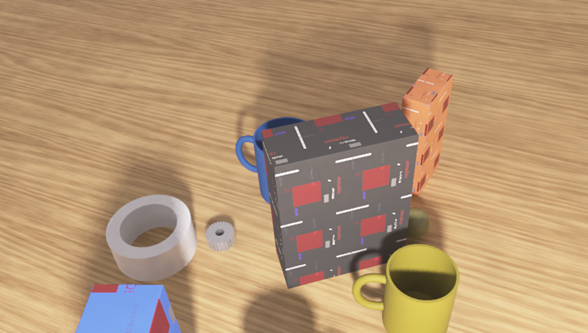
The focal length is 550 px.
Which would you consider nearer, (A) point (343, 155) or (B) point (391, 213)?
(A) point (343, 155)

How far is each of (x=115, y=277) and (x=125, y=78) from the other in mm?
487

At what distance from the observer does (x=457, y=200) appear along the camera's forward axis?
787 millimetres

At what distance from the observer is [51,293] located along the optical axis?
70.8 cm

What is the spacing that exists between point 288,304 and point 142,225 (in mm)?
243

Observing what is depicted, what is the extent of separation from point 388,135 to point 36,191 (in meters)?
0.579

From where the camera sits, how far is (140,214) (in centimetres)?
75.4

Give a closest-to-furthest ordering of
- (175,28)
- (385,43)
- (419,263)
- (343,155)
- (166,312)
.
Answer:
(166,312)
(343,155)
(419,263)
(385,43)
(175,28)

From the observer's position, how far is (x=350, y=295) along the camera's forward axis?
0.679 metres

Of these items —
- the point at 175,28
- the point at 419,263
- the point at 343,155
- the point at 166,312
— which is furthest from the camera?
the point at 175,28

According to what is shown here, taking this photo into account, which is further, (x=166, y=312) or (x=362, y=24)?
(x=362, y=24)

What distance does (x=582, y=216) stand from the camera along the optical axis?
2.464 ft

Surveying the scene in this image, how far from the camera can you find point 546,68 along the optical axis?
1018mm

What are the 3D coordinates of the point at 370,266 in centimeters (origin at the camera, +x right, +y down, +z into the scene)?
(9.9, 12.9, 70.6)

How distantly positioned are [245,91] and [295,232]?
462mm

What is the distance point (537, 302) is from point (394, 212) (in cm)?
20.5

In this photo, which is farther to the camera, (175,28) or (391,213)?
(175,28)

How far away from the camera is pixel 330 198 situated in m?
0.600

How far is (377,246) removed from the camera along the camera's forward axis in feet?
2.238

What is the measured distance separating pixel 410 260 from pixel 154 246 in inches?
12.56

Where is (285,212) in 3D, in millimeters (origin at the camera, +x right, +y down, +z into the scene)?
(-9, 50, 597)

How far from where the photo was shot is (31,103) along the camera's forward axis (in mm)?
1032

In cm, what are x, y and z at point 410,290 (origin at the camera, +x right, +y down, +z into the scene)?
(14.3, 15.2, 67.1)
